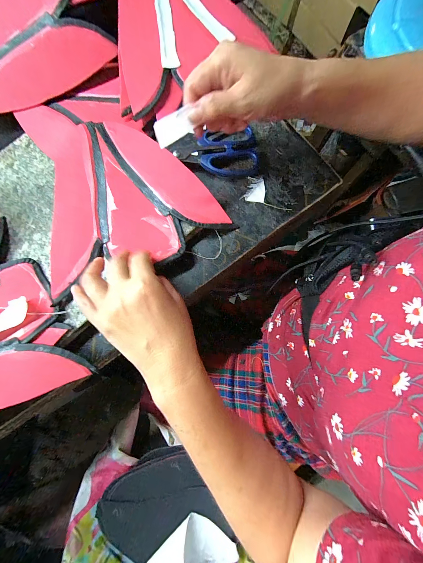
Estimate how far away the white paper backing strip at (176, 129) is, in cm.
22.7
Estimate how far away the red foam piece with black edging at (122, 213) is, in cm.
29.8
